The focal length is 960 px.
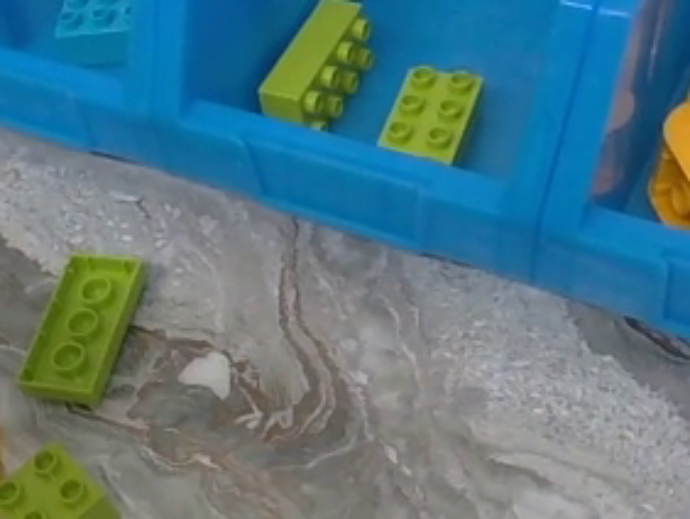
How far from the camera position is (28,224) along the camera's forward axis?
41.6 cm

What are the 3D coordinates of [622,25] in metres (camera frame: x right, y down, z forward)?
(0.078, -0.065, 0.290)

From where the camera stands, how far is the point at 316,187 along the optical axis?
14.05 inches

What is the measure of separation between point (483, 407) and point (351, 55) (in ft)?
0.56

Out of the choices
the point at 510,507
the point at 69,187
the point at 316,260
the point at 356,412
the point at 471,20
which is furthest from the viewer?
the point at 471,20

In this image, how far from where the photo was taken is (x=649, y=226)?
310 mm

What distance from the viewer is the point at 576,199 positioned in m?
0.31

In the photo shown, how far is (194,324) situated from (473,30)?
7.69 inches

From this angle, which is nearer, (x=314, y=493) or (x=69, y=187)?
(x=314, y=493)

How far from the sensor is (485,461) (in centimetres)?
32.3

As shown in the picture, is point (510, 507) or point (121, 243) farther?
point (121, 243)

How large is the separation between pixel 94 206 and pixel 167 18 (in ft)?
0.34

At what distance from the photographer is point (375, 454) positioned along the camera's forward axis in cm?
32.9

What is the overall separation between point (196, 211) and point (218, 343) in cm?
7.2

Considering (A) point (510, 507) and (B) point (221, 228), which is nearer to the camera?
(A) point (510, 507)

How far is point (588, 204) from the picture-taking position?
313mm

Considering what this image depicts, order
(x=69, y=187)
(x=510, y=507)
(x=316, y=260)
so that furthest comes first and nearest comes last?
(x=69, y=187) > (x=316, y=260) > (x=510, y=507)

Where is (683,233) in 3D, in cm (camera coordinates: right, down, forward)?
(10.4, -0.7, 30.6)

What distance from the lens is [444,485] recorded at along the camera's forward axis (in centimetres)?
31.9

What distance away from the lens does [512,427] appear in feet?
1.09

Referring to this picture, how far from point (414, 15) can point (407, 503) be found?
25.0 centimetres

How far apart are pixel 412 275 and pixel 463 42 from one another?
13.3 centimetres

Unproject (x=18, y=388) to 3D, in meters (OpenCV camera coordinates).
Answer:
(-0.127, 0.050, 0.360)
